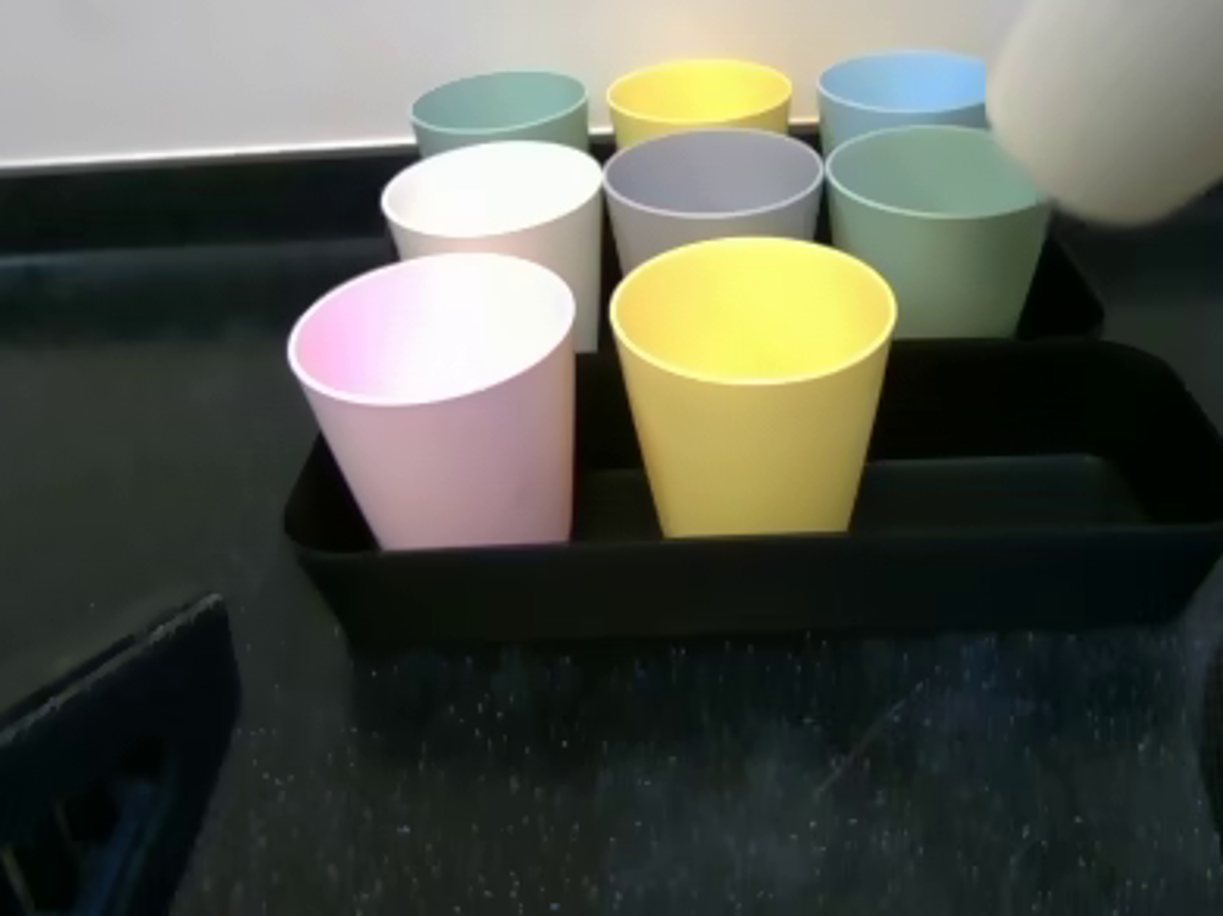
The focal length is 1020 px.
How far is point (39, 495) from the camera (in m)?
0.361
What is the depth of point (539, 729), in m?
0.267
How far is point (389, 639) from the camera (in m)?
0.287
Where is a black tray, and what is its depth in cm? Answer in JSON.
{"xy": [1055, 479], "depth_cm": 33.0}
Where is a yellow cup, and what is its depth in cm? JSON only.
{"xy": [752, 320], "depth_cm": 30.4}
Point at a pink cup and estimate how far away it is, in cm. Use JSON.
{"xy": [430, 348], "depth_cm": 28.8}
